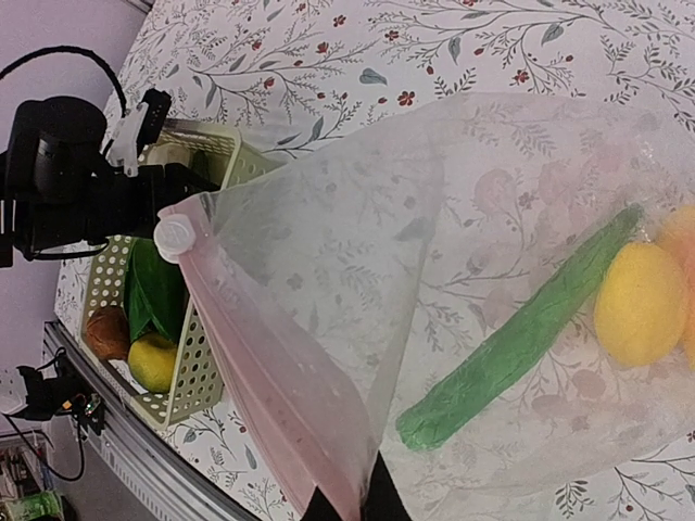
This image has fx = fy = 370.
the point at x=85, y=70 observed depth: 55cm.
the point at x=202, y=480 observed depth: 38cm.
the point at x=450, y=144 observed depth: 29cm.
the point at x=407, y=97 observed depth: 32cm.
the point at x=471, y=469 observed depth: 26cm.
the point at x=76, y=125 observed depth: 19cm.
